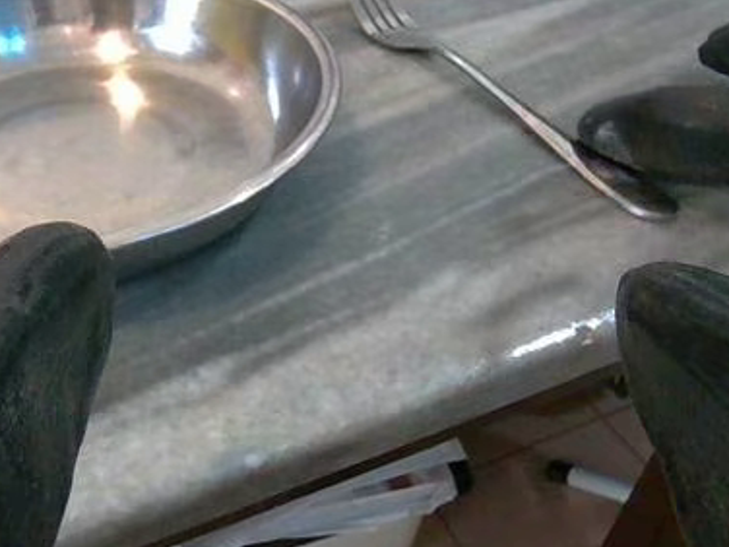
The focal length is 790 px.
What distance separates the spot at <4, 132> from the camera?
24.7 cm
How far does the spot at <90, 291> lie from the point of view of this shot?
9.2 cm
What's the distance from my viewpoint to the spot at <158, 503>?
16.8 cm
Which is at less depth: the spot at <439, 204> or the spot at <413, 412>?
The spot at <413, 412>
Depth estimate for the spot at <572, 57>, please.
32.4 cm
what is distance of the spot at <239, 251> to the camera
22.1 cm
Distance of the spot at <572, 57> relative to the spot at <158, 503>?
24.5 cm
